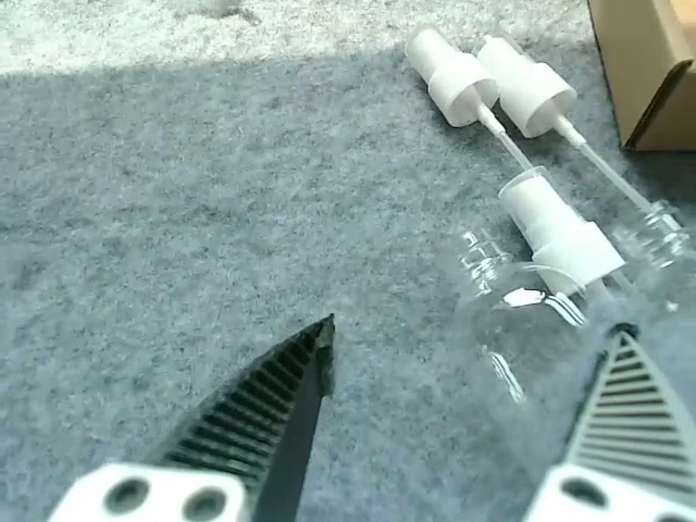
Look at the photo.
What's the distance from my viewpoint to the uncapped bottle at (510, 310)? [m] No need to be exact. ~0.16 m.
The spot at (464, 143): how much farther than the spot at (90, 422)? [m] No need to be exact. ~0.03 m.
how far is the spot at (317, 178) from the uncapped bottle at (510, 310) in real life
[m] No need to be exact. ~0.09 m.
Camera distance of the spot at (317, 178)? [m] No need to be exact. ~0.20 m.
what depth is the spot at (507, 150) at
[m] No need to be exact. ~0.19 m.
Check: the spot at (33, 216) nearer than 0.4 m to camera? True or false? True.
